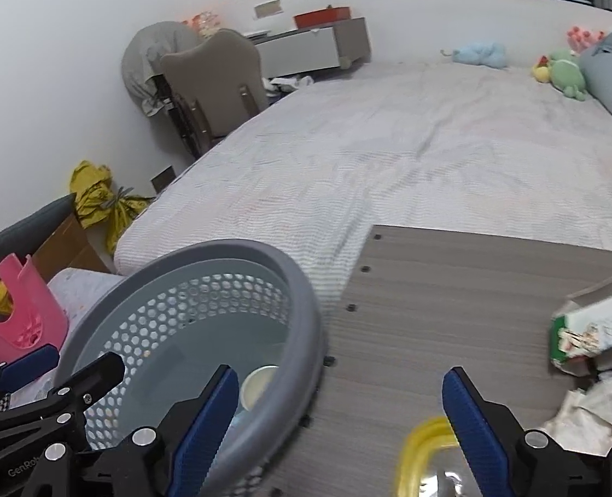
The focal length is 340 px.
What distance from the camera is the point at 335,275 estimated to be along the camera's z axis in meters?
0.42

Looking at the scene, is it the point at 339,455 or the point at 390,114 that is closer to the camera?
the point at 339,455

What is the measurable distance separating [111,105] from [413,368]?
1.74 metres

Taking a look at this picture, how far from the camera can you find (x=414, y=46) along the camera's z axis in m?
1.38

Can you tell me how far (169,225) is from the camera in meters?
0.66

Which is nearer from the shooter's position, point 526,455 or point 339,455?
point 526,455

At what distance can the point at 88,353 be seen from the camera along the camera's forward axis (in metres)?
0.28

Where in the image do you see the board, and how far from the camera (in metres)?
(450,300), 0.228 metres

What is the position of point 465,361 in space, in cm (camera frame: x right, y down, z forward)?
(10.1, 7.1, 18.8)

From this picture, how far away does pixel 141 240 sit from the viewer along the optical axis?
0.66 meters

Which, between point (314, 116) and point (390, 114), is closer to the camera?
point (390, 114)

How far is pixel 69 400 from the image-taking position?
0.11m

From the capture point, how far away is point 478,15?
1140 mm

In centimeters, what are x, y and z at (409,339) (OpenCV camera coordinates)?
(7.0, 6.1, 21.4)

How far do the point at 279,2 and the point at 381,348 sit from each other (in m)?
1.91

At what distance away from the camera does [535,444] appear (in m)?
0.06

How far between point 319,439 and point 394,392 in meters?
0.05

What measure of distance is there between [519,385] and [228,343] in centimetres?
32.2
